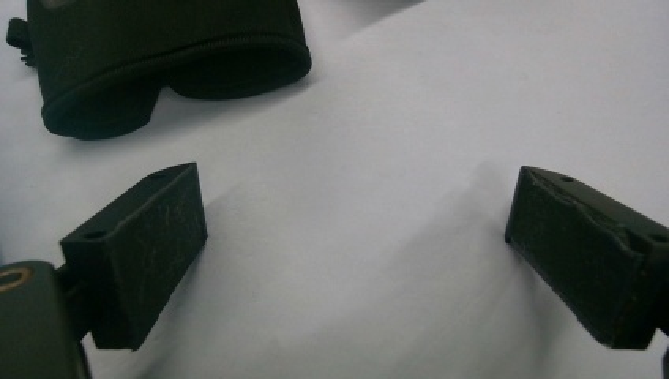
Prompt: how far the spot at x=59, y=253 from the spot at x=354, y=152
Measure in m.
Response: 0.091 m

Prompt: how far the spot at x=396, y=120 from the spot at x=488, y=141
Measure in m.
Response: 0.032 m

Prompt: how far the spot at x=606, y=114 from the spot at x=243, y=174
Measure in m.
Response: 0.129 m

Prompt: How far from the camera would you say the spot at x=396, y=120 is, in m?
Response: 0.118 m

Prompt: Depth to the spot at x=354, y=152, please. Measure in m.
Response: 0.113 m

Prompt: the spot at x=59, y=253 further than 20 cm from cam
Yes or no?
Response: no

